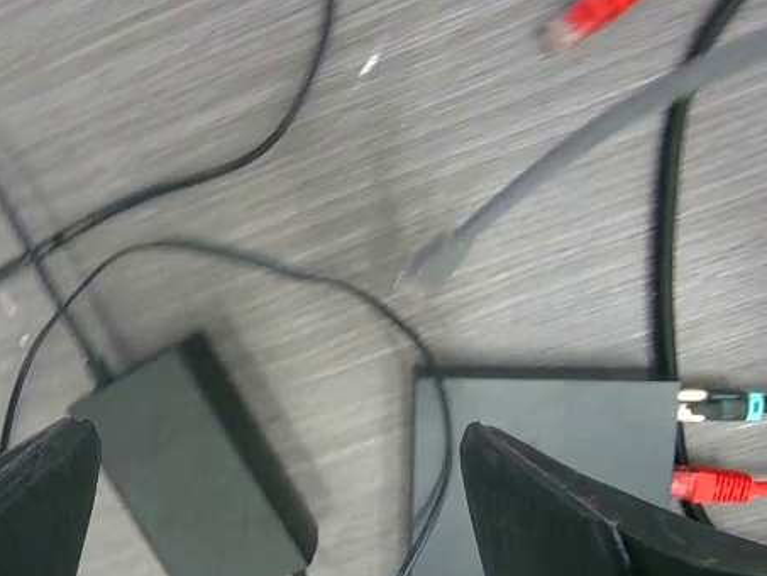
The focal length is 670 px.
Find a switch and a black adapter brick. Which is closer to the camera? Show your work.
Switch: pixel (540, 551), depth ≈ 10.2 cm
Black adapter brick: pixel (190, 475), depth ≈ 26.5 cm
Depths: 10.2 < 26.5
Answer: switch
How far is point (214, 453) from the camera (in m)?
0.263
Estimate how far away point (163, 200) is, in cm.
28.1
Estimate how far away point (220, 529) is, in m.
0.268
